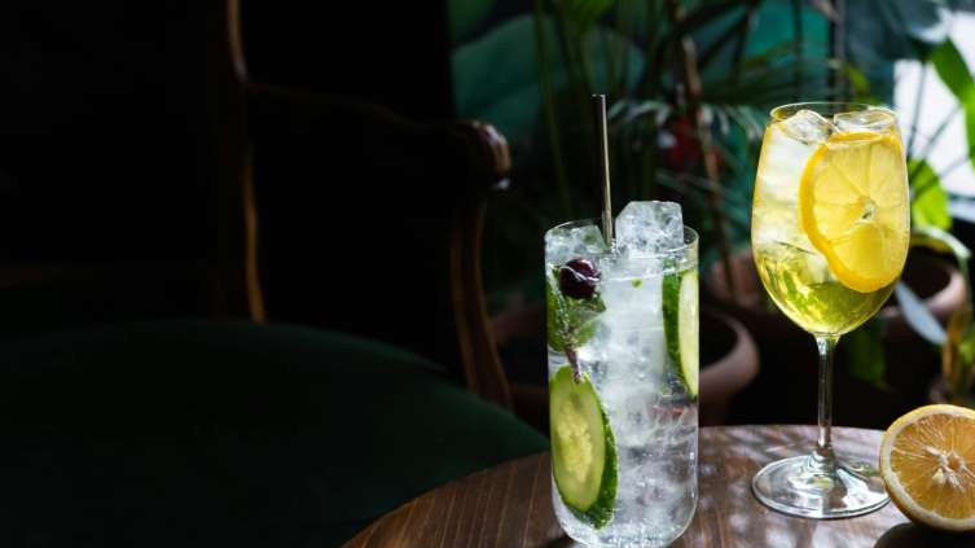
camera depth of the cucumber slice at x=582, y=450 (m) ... 0.895
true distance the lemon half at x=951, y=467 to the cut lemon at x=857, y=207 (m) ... 0.129
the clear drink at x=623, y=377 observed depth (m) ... 0.888
